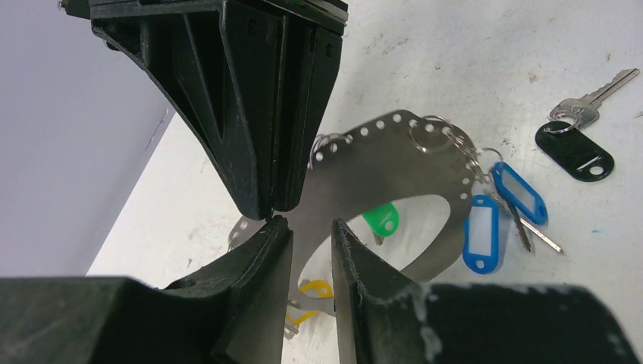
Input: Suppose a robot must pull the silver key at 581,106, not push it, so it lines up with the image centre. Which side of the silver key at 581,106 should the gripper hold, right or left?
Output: left
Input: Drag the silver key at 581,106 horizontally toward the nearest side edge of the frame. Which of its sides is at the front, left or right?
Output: right
